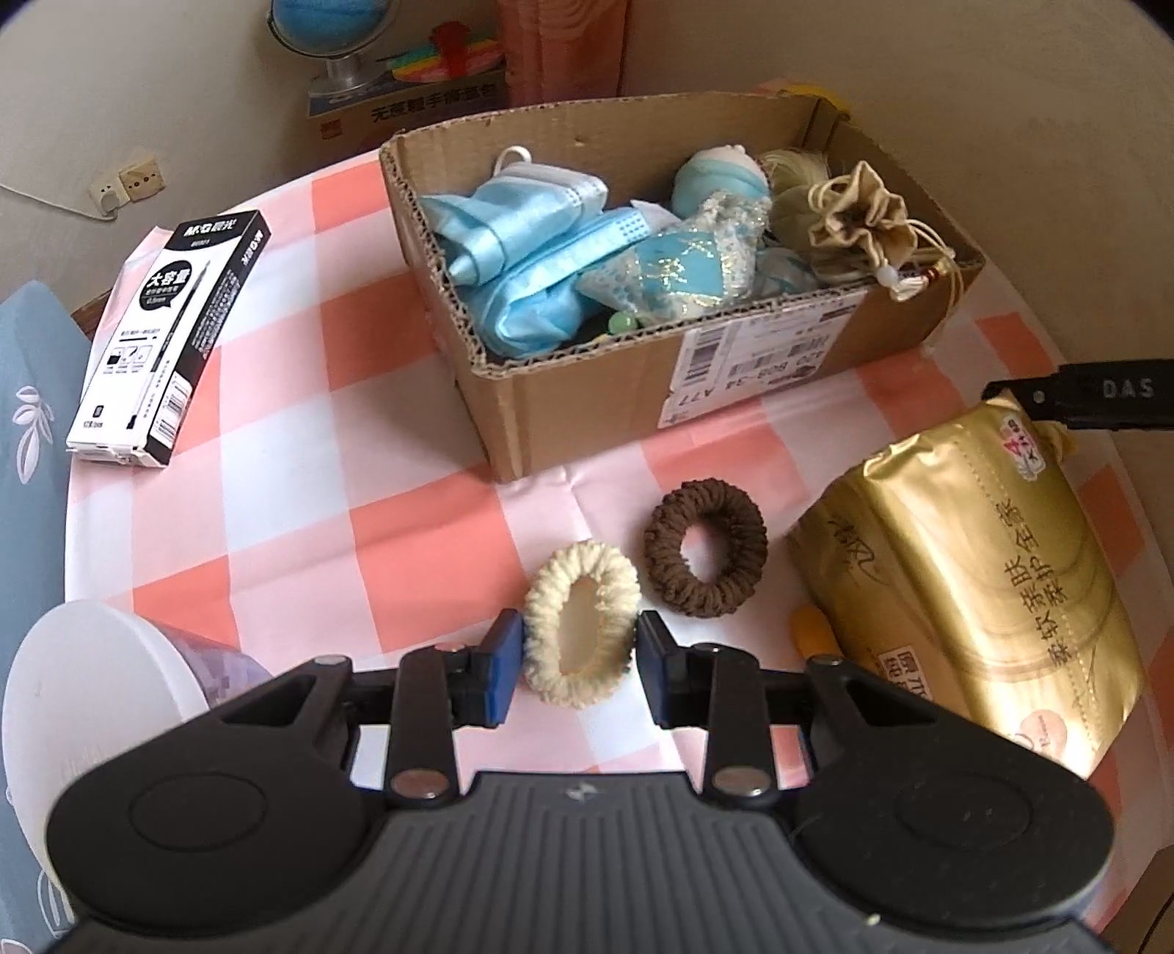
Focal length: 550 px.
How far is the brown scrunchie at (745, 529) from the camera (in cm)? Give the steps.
Actual size ≈ 4.6 cm
Edge pixels: (695, 480), (715, 617)
Size in the image = √((715 - 695)² + (617 - 480)²) = 138 px
Depth = focal length × actual size / size in the image = 550 × 4.6 / 138 = 18.3 cm
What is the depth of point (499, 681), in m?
0.105
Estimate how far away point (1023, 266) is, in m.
0.252
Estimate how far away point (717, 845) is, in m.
0.048
